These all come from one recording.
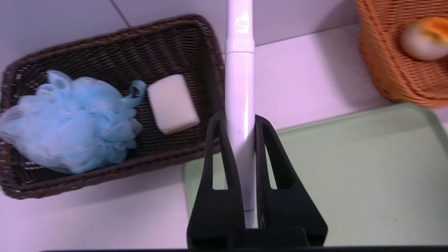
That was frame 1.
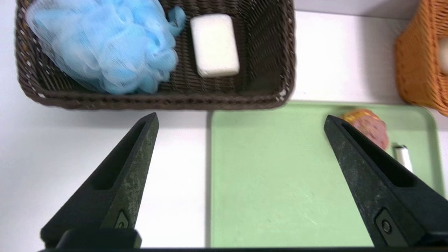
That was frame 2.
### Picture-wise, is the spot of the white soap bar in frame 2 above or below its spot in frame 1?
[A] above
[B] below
A

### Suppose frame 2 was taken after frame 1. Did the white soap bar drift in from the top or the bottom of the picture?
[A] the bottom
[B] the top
A

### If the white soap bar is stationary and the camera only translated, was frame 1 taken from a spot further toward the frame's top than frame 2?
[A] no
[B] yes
B

